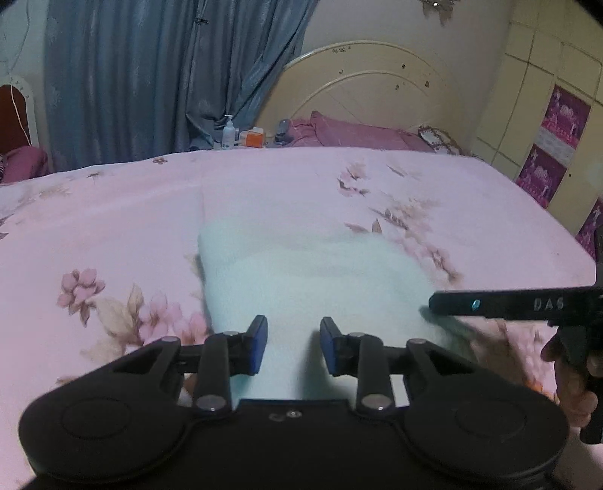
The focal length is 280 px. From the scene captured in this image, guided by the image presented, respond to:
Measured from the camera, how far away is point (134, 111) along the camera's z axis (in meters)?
1.071

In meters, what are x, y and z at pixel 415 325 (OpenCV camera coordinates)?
(0.088, 0.053, 0.191)

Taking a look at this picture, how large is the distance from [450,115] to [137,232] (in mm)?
2348

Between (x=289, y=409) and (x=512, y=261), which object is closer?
(x=289, y=409)

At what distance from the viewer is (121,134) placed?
3.668 feet

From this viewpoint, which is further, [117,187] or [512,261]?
[512,261]

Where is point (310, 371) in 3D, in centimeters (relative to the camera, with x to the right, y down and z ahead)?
(0.9, 7.1, 16.0)

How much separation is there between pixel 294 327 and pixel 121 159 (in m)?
1.456

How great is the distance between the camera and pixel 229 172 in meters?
0.388

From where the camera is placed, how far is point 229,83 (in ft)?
3.953

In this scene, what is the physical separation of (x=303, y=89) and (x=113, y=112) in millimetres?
1019

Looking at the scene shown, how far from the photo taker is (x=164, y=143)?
4.043 feet

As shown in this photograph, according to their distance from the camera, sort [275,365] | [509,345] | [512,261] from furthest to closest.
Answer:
[512,261] → [509,345] → [275,365]

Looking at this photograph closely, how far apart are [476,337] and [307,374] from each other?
0.661ft

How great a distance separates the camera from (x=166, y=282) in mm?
229

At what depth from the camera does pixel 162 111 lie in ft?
3.669

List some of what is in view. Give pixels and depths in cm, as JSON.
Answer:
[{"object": "blue curtain", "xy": [151, 75], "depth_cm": 98.8}, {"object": "pump bottle", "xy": [229, 131], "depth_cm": 124.7}, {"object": "pale mint garment", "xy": [302, 271], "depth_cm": 20.6}, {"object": "pink floral bedsheet", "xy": [113, 225], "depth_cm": 26.6}, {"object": "orange box", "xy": [251, 139], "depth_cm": 134.1}, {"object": "cream headboard", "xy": [362, 75], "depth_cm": 140.5}]

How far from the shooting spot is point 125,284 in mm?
216
